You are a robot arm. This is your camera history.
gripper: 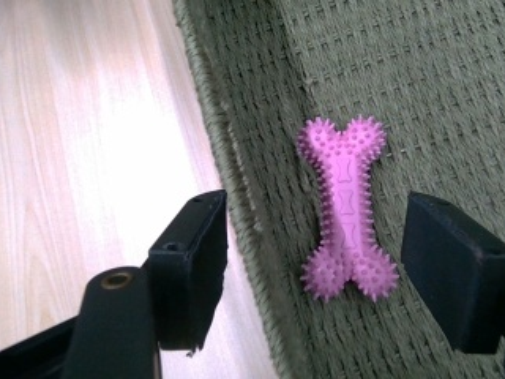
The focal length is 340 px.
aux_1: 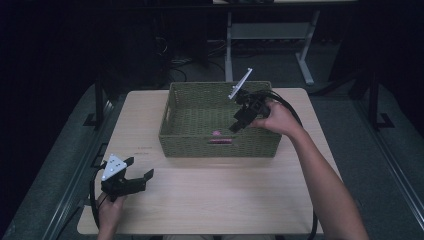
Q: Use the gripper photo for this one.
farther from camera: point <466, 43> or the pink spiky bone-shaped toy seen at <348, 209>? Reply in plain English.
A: Looking at point <466, 43> and the pink spiky bone-shaped toy seen at <348, 209>, the one further back is point <466, 43>.
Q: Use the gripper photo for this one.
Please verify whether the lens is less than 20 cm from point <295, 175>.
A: Nope.
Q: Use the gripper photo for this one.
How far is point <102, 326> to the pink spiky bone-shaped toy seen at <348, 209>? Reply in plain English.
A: The vector from point <102, 326> to the pink spiky bone-shaped toy seen at <348, 209> has a length of 17.2 cm.
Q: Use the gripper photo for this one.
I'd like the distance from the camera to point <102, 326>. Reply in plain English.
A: Point <102, 326> has a depth from the camera of 5.7 cm.
